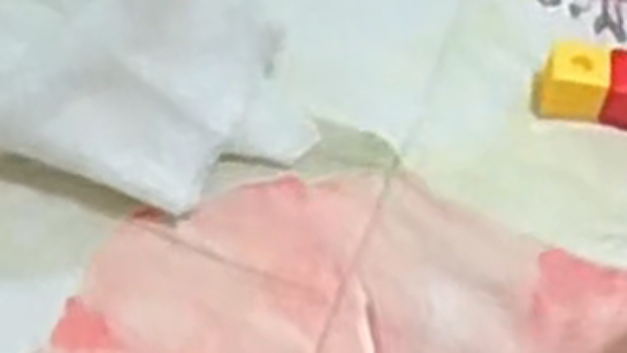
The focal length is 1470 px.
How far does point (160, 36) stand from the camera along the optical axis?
0.384m

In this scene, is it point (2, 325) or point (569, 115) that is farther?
point (569, 115)

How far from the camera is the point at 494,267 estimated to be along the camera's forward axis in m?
0.394

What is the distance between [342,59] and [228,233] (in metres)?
0.066

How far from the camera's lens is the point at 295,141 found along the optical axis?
40.4cm

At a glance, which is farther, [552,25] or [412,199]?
[552,25]

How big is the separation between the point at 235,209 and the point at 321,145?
3.1 cm

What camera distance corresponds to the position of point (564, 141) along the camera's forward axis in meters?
0.418

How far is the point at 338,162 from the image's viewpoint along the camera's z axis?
1.332ft

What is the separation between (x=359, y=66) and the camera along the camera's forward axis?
42.4cm

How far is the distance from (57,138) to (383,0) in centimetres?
11.6

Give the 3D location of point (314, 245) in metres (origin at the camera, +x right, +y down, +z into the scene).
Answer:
(0.000, 0.018, 0.392)

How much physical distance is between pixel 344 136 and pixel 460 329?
65 mm

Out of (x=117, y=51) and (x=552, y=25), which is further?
(x=552, y=25)

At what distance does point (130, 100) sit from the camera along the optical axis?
15.00 inches

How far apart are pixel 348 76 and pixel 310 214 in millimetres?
47

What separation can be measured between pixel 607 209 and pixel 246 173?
0.099 meters

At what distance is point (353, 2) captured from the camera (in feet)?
1.431

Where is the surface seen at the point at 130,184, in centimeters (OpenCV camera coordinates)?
(-4.7, 0.2, 38.0)

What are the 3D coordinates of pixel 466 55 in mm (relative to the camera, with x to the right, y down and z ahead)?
(44, -35, 433)

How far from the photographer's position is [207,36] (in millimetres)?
392
